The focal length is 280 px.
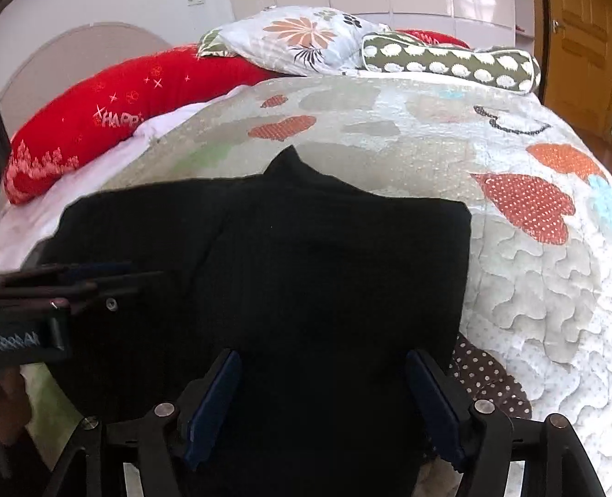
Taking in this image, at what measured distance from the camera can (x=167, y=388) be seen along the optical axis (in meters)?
0.12

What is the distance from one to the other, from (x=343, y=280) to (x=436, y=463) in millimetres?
95

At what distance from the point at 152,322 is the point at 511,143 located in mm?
360

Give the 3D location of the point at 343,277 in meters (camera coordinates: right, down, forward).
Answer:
(0.018, 0.014, 0.136)

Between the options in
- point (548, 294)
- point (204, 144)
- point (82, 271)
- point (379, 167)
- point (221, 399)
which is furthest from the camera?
point (204, 144)

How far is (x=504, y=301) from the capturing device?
0.401 ft

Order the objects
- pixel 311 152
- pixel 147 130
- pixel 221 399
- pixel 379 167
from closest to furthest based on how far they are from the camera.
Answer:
pixel 221 399 → pixel 379 167 → pixel 311 152 → pixel 147 130

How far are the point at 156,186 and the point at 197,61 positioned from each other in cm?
60.3

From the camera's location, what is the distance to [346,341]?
0.12m

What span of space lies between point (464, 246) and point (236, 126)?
381mm

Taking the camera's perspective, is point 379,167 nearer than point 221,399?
No

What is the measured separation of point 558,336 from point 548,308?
1.8 cm

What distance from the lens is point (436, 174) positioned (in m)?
0.21

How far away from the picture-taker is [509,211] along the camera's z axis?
0.537ft

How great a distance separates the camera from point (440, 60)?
0.46 meters

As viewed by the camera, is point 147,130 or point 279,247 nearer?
point 279,247

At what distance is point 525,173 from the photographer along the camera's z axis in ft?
0.62

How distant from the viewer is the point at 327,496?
7.7 centimetres

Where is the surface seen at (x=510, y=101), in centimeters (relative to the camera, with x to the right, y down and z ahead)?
(35.2, -27.5, 35.4)

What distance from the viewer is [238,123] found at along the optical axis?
1.347ft

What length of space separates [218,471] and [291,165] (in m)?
0.19

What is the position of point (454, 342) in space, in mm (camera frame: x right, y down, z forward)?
(66, 41, 108)

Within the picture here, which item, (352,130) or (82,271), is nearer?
(82,271)
